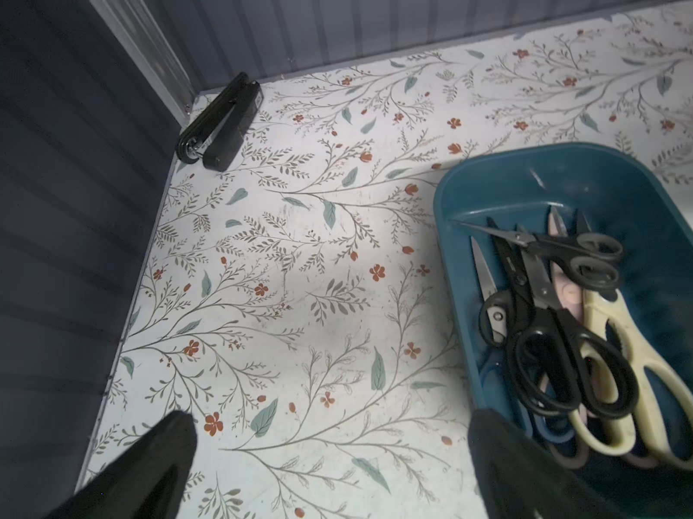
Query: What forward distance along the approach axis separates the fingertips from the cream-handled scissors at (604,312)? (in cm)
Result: 12.7
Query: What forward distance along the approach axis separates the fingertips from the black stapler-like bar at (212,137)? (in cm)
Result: 38.2
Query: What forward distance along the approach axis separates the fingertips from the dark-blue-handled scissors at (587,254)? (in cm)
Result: 15.8
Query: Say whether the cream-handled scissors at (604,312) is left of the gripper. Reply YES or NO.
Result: NO
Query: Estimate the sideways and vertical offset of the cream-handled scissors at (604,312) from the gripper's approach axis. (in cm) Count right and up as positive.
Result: 22.2, -5.4
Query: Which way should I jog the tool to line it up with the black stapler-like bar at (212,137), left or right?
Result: left
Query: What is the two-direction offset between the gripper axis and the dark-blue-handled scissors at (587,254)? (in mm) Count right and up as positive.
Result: 219, -21
